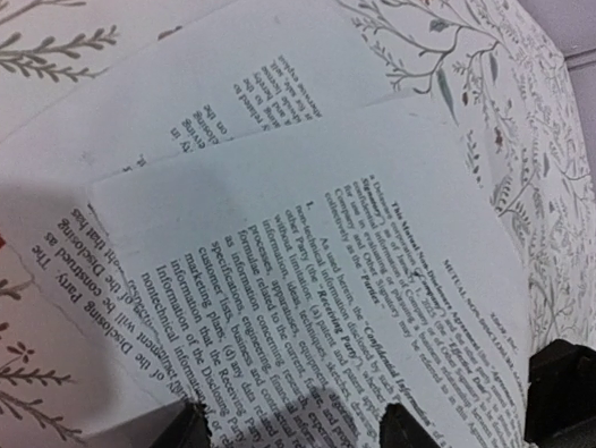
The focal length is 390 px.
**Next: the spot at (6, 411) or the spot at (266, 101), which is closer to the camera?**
The spot at (6, 411)

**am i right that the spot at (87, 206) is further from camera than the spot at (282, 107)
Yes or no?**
No

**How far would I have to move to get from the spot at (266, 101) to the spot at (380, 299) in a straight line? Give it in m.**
Approximately 0.079 m

